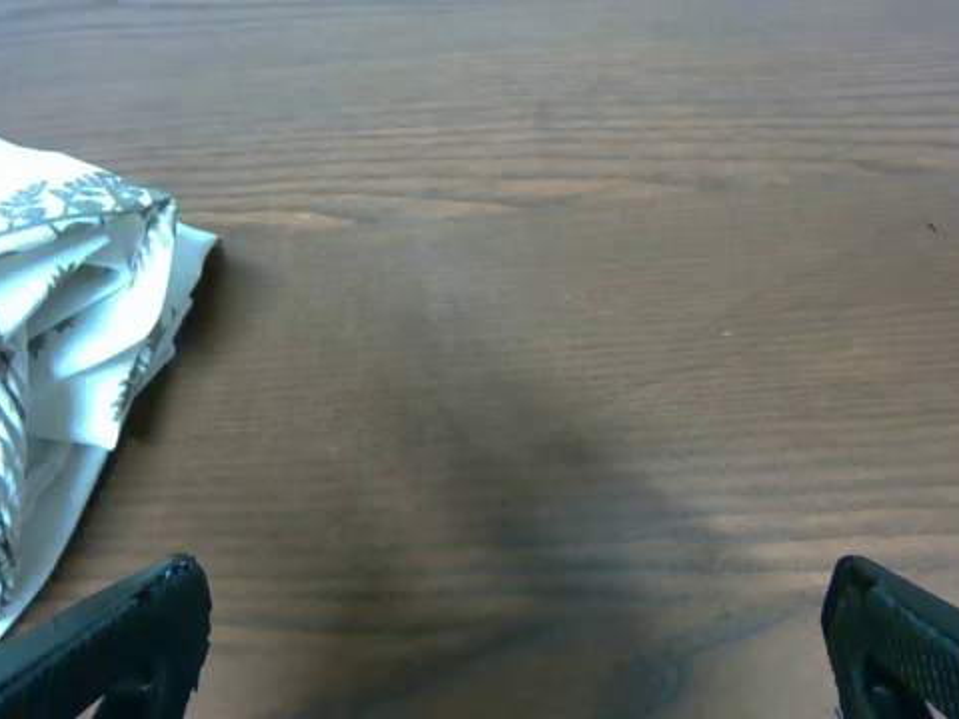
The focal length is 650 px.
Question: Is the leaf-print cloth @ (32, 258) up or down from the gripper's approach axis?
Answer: Move up.

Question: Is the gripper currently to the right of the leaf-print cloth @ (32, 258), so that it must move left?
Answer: yes

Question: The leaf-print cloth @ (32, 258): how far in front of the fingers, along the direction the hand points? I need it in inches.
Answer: 3.3 inches from the fingertips.

